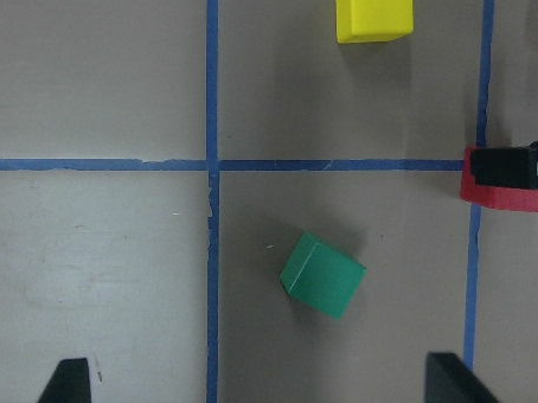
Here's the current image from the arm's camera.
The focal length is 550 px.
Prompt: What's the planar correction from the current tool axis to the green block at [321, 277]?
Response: 3.0 in right; 2.5 in down

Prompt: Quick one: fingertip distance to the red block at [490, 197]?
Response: 14.4 in

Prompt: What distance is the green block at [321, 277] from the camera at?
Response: 17.7 in

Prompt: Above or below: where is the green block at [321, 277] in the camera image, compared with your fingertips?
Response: above

